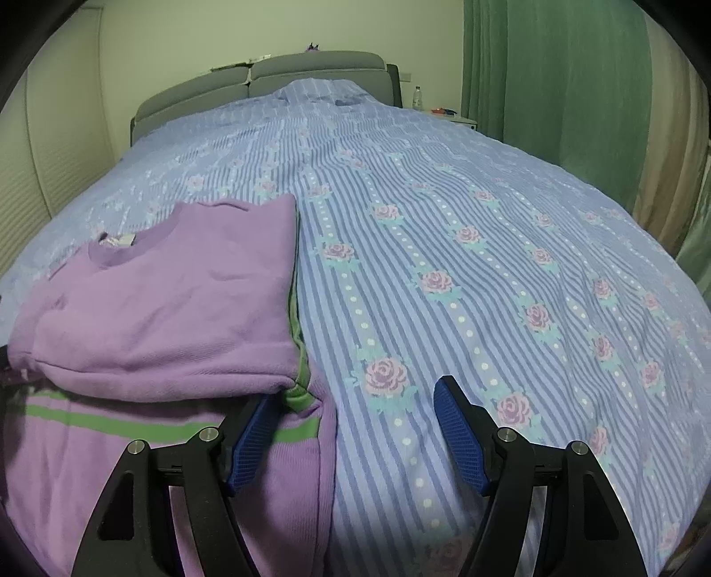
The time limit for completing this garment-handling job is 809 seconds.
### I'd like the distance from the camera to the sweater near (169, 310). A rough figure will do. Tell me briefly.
Close to 12 cm.

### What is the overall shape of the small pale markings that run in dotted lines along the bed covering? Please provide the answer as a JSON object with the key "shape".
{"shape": "round"}

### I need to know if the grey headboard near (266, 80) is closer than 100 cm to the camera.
No

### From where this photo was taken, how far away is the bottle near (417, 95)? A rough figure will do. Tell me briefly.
The depth is 157 cm.

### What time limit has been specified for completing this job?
809 seconds

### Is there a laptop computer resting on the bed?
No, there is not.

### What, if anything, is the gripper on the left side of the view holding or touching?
The left gripper appears to be touching the purple garment with the green stripe.

